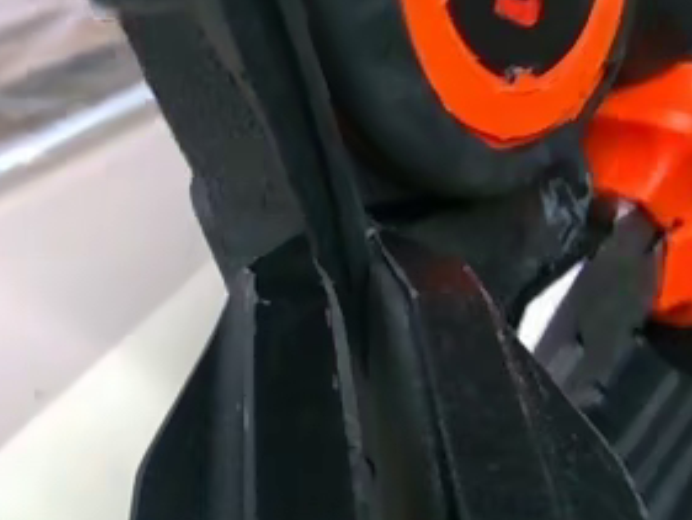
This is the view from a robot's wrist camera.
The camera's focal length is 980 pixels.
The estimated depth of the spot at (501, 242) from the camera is 0.114 metres.
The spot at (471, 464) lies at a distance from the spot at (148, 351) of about 0.187 metres.
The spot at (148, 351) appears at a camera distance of 0.243 metres.
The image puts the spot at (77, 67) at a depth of 0.353 metres.
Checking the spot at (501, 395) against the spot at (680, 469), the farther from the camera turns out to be the spot at (680, 469).
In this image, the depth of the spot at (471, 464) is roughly 0.066 metres.
